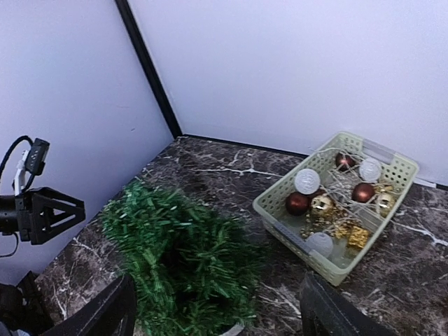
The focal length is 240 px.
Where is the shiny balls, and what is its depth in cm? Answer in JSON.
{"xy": [307, 180], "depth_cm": 42.9}
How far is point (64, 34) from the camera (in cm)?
50.8
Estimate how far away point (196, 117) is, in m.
0.803
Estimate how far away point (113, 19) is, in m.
0.611
